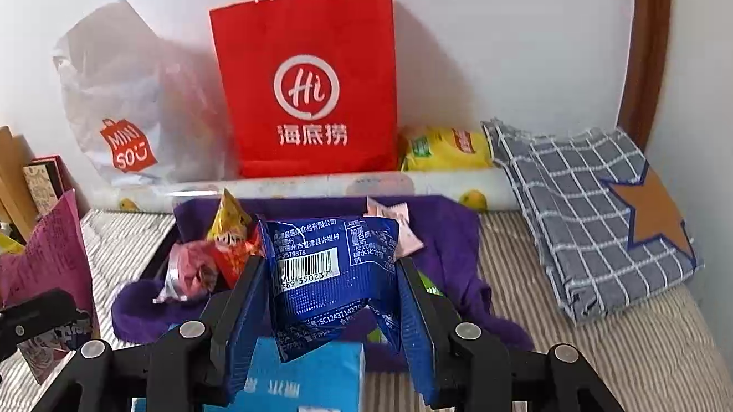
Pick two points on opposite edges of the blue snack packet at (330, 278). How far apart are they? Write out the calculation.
True size ≈ 4.1 cm
Endpoints: (328, 218), (333, 339)
Apparent size = √((333 - 328)² + (339 - 218)²) = 121 px
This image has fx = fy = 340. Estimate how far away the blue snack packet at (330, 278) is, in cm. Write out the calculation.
Depth = focal length · true size / apparent size = 340 · 4.1 / 121 = 11.5 cm
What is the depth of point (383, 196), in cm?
40.6
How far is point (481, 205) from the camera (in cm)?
39.7
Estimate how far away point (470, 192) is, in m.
0.40
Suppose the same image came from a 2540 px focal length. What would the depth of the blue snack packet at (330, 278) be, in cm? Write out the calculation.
Depth = focal length · true size / apparent size = 2540 · 4.1 / 121 = 86.1 cm
